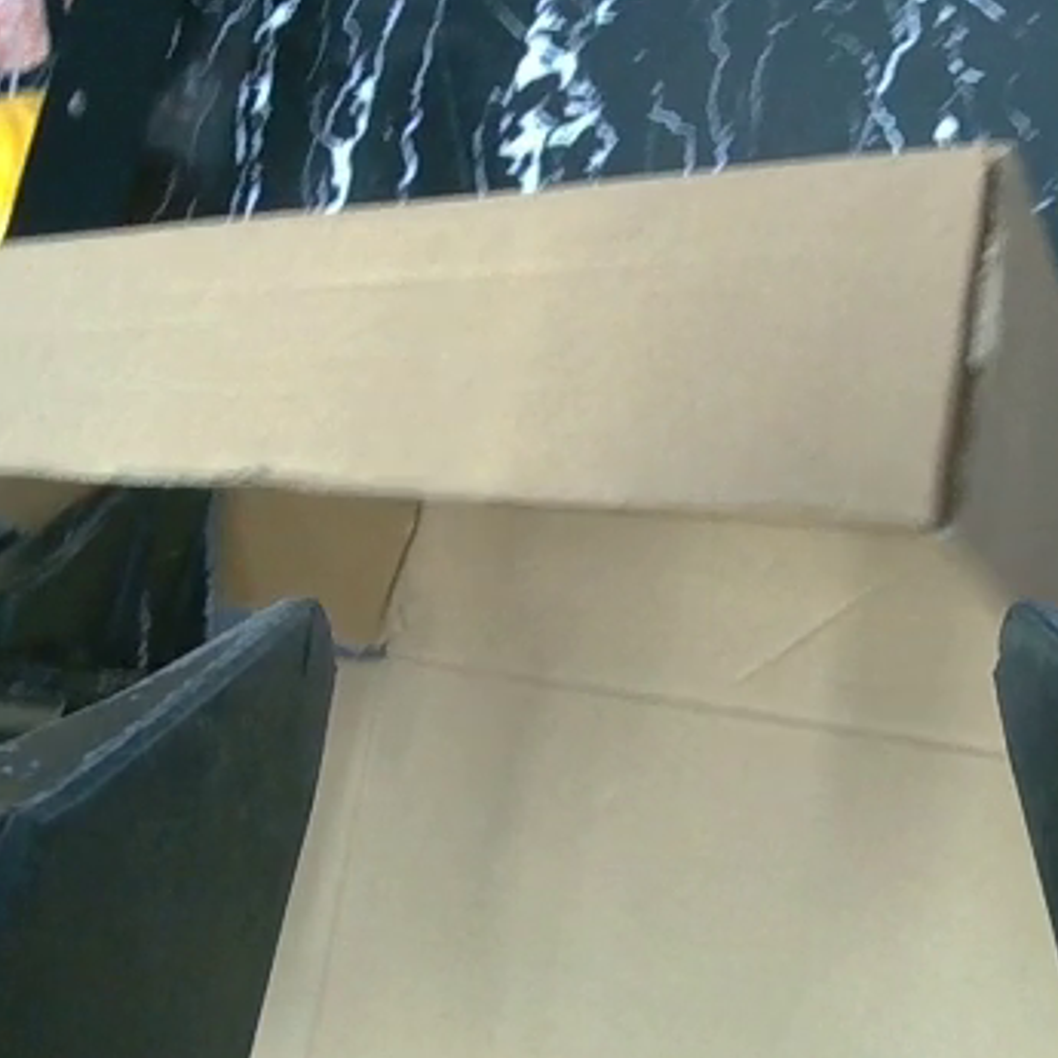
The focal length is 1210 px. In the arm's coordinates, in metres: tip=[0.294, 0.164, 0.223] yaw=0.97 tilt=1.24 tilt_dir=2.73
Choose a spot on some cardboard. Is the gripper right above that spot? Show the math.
Cardboard: at (679, 476)
Where the gripper would land: (1038, 758)
Gap right in the picture ≈ -0.009 m
Gap up in the picture ≈ 0.028 m
Picture right, in the arm's axes = (cos(yaw), sin(yaw)) = (cos(0.97), sin(0.97)) = (0.565, 0.825)
Picture up, in the arm's axes = (-sin(yaw), cos(yaw)) = (-0.825, 0.565)
Move = gap right × picture right + gap up × picture up = -0.009 × (0.565, 0.825) + 0.028 × (-0.825, 0.565) = (-0.028, 0.008) m
New position = tip + move = (0.294, 0.164) + (-0.028, 0.008) = (0.266, 0.172) m
Length of the move = √((-0.028)² + 0.008²) = 0.029 m
Lined up (within 0.02 m)? 0.029 ≥ 0.02, so no
